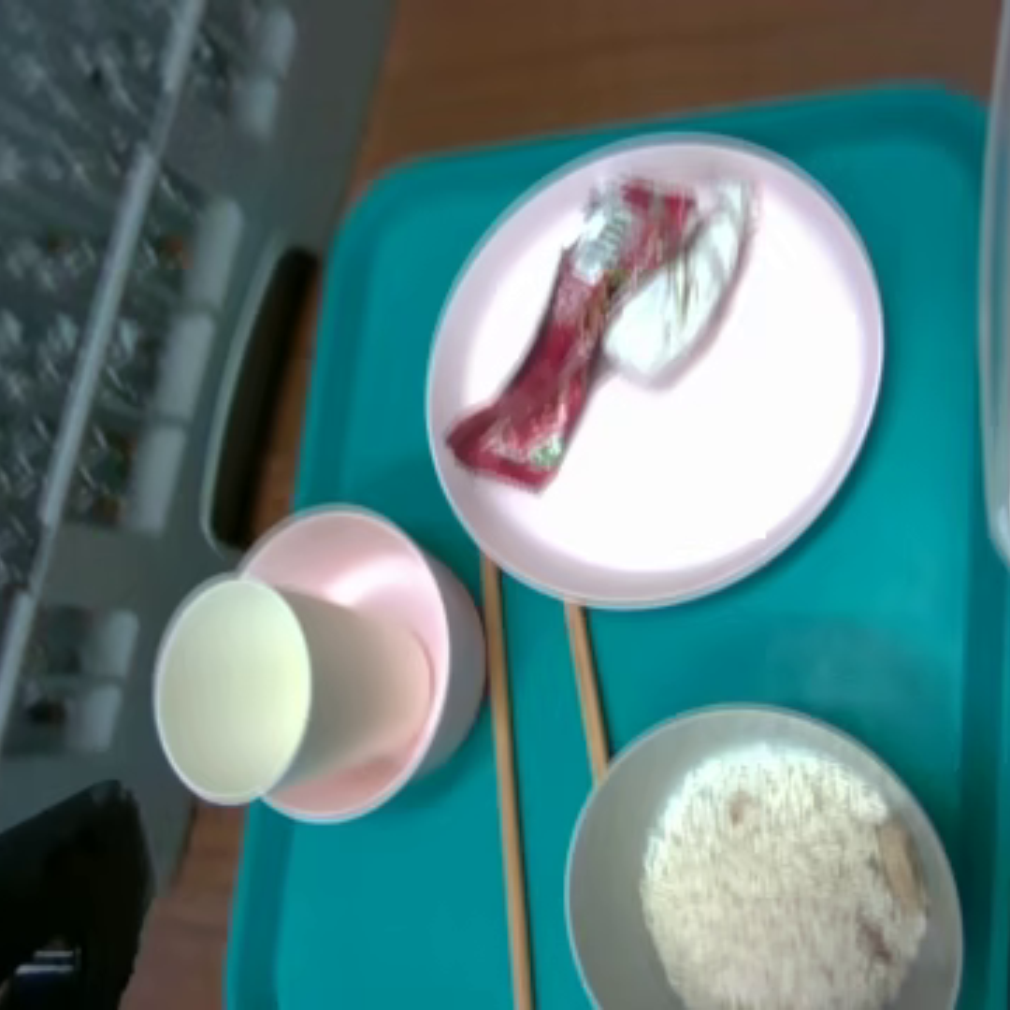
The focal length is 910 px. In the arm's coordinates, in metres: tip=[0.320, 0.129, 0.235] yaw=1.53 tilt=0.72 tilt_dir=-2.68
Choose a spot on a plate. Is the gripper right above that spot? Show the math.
Plate: at (708, 461)
Where the gripper would land: (844, 731)
Offset right in the image ≈ -0.049 m
Offset up in the image ≈ 0.097 m
Image right, in the arm's axes = (cos(yaw), sin(yaw)) = (cos(1.53), sin(1.53)) = (0.041, 0.999)
Image up, in the arm's axes = (-sin(yaw), cos(yaw)) = (-0.999, 0.041)
Move = offset right · image right + offset up · image up = -0.049 · (0.041, 0.999) + 0.097 · (-0.999, 0.041) = (-0.099, -0.045) m
Goal = tip + move = (0.320, 0.129) + (-0.099, -0.045) = (0.221, 0.084) m
Distance to move = √((-0.099)² + (-0.045)²) = 0.109 m
Lined up (within 0.02 m)? 0.109 ≥ 0.02, so no
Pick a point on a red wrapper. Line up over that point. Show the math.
Red wrapper: at (509, 439)
Where the gripper would land: (844, 731)
Offset right in the image ≈ -0.130 m
Offset up in the image ≈ 0.112 m
Image right, in the arm's axes = (cos(yaw), sin(yaw)) = (cos(1.53), sin(1.53)) = (0.041, 0.999)
Image up, in the arm's axes = (-sin(yaw), cos(yaw)) = (-0.999, 0.041)
Move = offset right · image right + offset up · image up = -0.130 · (0.041, 0.999) + 0.112 · (-0.999, 0.041) = (-0.117, -0.125) m
Goal = tip + move = (0.320, 0.129) + (-0.117, -0.125) = (0.203, 0.004) m
Distance to move = √((-0.117)² + (-0.125)²) = 0.171 m
Already lined up (within 0.02 m)? 0.171 ≥ 0.02, so no
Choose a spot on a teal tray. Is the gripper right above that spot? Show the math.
Teal tray: at (862, 635)
Where the gripper would land: (844, 731)
Offset right in the image ≈ 0.004 m
Offset up in the image ≈ 0.031 m
Image right, in the arm's axes = (cos(yaw), sin(yaw)) = (cos(1.53), sin(1.53)) = (0.041, 0.999)
Image up, in the arm's axes = (-sin(yaw), cos(yaw)) = (-0.999, 0.041)
Move = offset right · image right + offset up · image up = 0.004 · (0.041, 0.999) + 0.031 · (-0.999, 0.041) = (-0.031, 0.005) m
Goal = tip + move = (0.320, 0.129) + (-0.031, 0.005) = (0.289, 0.134) m
Distance to move = √((-0.031)² + 0.005²) = 0.031 m
Lined up (within 0.02 m)? 0.031 ≥ 0.02, so no
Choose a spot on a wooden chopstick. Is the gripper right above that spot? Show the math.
Wooden chopstick: at (489, 570)
Where the gripper would land: (844, 731)
Offset right in the image ≈ -0.146 m
Offset up in the image ≈ 0.060 m
Image right, in the arm's axes = (cos(yaw), sin(yaw)) = (cos(1.53), sin(1.53)) = (0.041, 0.999)
Image up, in the arm's axes = (-sin(yaw), cos(yaw)) = (-0.999, 0.041)
Move = offset right · image right + offset up · image up = -0.146 · (0.041, 0.999) + 0.060 · (-0.999, 0.041) = (-0.066, -0.143) m
Goal = tip + move = (0.320, 0.129) + (-0.066, -0.143) = (0.254, -0.014) m
Distance to move = √((-0.066)² + (-0.143)²) = 0.157 m
Lined up (within 0.02 m)? 0.157 ≥ 0.02, so no
